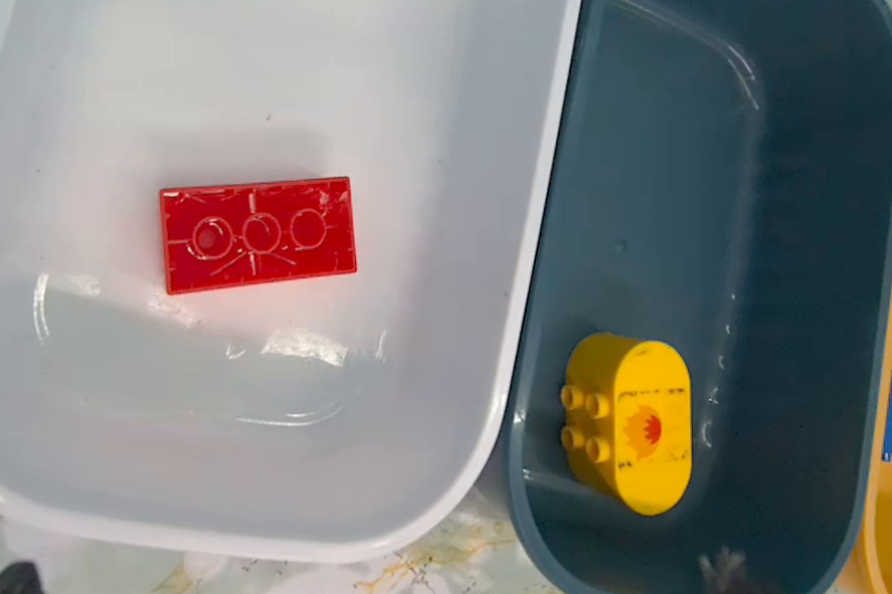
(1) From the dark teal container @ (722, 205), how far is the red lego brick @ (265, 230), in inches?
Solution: 9 in
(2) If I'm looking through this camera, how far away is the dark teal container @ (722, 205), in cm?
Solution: 33 cm
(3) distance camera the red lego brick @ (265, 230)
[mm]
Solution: 227 mm
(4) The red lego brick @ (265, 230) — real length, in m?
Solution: 0.06 m
